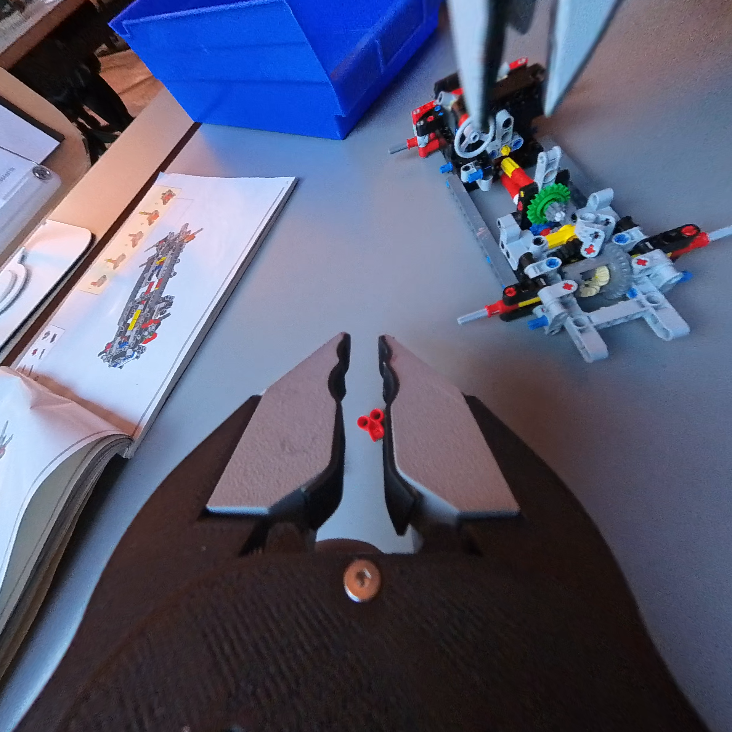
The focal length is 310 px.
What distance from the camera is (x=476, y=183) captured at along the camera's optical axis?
22.4 cm

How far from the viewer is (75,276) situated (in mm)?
338

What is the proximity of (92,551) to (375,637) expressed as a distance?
0.240 metres

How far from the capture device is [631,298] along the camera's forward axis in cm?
15.4

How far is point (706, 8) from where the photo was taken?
0.232 meters

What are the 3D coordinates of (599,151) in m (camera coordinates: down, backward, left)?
(-0.145, -0.208, -0.158)

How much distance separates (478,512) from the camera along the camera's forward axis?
0.064m

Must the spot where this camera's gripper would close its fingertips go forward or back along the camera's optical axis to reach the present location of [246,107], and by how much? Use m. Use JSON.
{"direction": "forward", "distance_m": 0.176}

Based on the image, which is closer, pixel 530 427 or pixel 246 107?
pixel 530 427

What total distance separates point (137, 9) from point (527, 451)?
56.2cm

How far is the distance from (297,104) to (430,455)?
34.7 centimetres

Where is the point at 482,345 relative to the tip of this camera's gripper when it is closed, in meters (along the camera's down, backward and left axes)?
(0.003, -0.024, -0.067)

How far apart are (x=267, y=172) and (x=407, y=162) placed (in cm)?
14.8

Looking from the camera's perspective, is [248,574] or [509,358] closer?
[248,574]

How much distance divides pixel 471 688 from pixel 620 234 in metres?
0.192

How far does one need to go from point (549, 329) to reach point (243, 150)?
14.64 inches

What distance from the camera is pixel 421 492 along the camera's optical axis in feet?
0.221

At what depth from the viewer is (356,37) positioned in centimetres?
37.3

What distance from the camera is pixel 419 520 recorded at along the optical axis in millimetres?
71

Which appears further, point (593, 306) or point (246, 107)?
point (246, 107)

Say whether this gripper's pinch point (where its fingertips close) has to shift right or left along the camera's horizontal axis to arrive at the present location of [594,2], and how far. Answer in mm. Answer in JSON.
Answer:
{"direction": "right", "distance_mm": 64}

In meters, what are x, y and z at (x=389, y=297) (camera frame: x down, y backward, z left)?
(-0.046, -0.209, -0.016)

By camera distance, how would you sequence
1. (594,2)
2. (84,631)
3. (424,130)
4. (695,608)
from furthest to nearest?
(424,130), (695,608), (594,2), (84,631)

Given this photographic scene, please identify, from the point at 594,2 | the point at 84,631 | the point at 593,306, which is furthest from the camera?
the point at 593,306

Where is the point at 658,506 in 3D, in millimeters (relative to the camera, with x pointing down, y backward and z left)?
(58, -127, -121)

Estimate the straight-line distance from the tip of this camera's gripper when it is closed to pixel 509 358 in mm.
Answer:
82

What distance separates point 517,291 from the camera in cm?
15.8
